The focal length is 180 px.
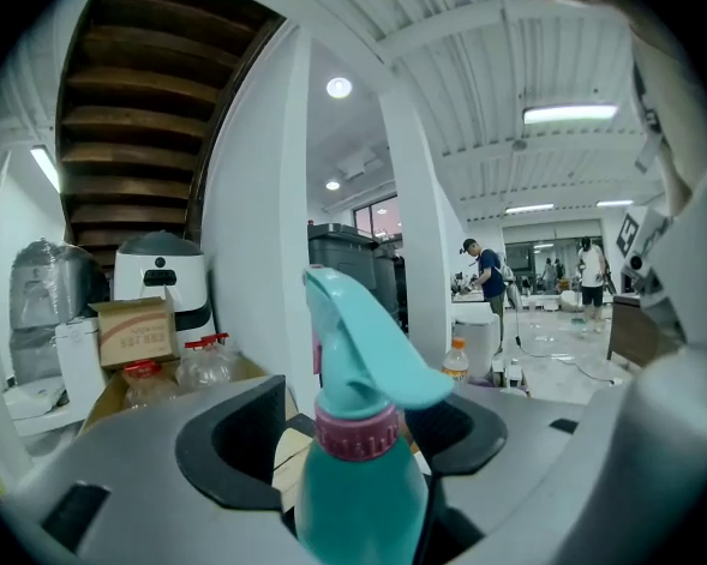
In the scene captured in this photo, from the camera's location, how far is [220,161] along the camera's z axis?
1108mm

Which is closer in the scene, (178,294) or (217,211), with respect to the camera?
(178,294)

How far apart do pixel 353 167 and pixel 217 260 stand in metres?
5.907

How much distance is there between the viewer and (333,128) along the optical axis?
3.654 m

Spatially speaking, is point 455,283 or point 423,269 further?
point 455,283

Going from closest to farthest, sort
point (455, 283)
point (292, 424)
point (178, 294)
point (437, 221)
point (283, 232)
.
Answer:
point (292, 424)
point (283, 232)
point (178, 294)
point (437, 221)
point (455, 283)

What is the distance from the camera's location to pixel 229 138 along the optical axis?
3.191ft

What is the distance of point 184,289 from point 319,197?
7350 mm

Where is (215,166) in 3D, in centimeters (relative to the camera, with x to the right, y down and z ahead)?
(-125.9, -109.7, 125.9)

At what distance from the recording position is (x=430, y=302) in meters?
1.047

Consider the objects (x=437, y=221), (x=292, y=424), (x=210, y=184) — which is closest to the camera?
(x=292, y=424)

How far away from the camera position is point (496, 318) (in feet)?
1.818

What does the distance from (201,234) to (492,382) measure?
2548 millimetres

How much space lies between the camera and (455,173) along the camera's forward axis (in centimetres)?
269.2

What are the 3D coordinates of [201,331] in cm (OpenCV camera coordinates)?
(-78.0, 24.8, 73.7)

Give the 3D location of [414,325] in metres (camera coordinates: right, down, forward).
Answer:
(0.393, 0.275, 1.113)

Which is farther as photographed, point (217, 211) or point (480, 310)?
point (480, 310)

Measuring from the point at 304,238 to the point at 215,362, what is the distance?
0.568 meters

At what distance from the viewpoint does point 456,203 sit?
3.716 metres

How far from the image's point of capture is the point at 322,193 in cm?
700.2

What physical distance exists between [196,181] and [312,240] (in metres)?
1.342

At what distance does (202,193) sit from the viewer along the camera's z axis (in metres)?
1.559

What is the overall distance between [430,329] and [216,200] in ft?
5.581
